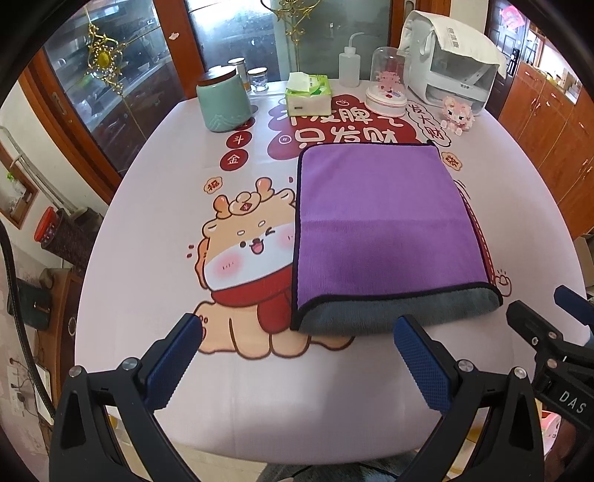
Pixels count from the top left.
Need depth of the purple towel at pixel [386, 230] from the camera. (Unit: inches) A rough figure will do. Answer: 12in.
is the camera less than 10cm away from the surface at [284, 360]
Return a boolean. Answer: False
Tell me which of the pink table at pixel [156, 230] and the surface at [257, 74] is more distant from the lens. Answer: The surface at [257, 74].
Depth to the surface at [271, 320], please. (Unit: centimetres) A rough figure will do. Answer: 26cm.
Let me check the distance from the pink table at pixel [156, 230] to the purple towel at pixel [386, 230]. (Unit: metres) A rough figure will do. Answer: 0.37m.
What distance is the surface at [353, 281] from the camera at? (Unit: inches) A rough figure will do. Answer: 11in.
